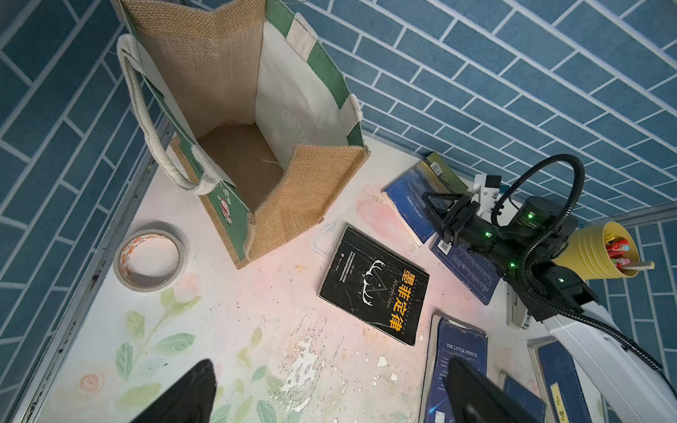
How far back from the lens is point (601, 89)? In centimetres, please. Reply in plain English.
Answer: 40.4 cm or so.
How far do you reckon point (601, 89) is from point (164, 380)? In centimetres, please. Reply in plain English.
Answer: The distance is about 83.0 cm.
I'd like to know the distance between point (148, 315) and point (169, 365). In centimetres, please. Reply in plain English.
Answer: Around 7.8 cm.
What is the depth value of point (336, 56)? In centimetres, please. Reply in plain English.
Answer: Estimated at 43.4 cm.
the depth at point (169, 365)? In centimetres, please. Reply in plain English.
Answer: Roughly 35.4 cm from the viewpoint.
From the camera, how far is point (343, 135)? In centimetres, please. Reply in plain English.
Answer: Estimated at 32.3 cm.
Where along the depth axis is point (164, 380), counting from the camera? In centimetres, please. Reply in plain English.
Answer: 34.8 cm, roughly.
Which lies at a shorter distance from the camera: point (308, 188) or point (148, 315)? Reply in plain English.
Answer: The nearer one is point (308, 188).
